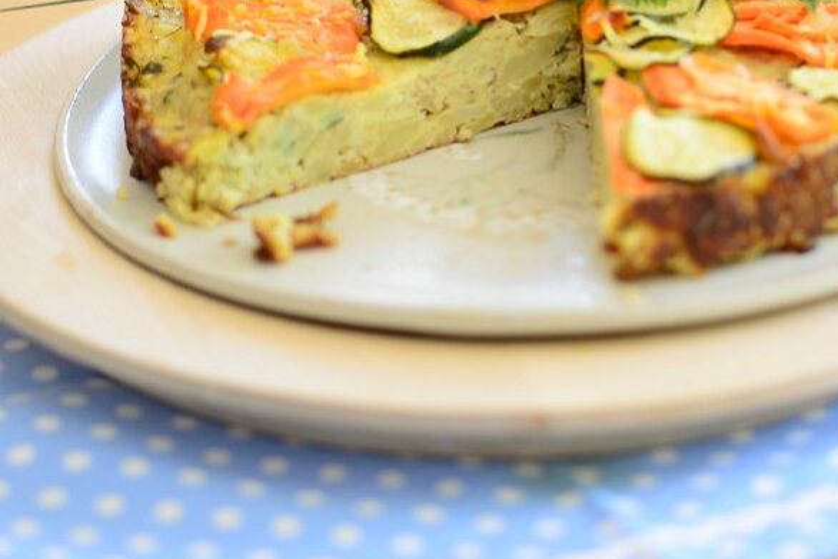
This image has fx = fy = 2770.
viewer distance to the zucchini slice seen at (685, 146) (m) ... 0.694
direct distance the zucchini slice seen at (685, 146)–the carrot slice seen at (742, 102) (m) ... 0.022
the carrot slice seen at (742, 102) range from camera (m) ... 0.705
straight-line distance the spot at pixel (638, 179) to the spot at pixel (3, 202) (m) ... 0.171
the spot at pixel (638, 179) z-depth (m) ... 0.687
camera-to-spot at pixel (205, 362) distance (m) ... 0.661
